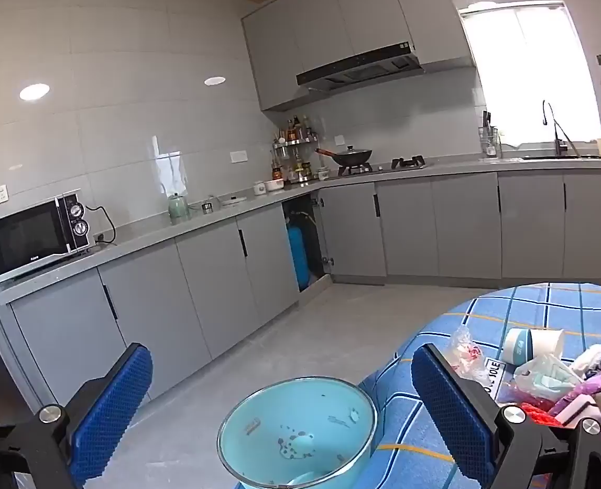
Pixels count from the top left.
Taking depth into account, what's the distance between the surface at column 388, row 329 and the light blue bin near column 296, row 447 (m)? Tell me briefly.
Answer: Approximately 1.29 metres.
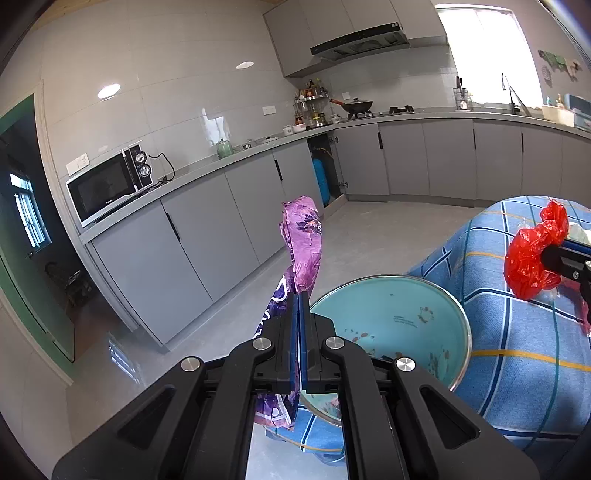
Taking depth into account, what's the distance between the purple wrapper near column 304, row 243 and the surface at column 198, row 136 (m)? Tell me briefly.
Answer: Approximately 1.80 metres.
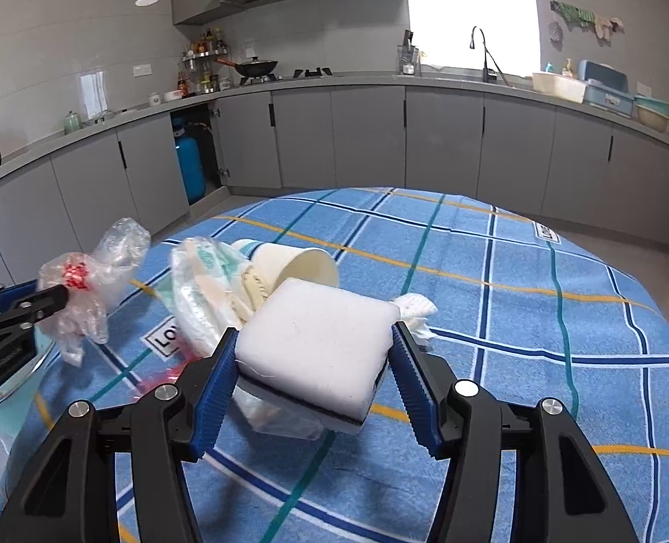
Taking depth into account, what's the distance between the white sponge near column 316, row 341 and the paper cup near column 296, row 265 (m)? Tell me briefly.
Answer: Approximately 0.11 metres.
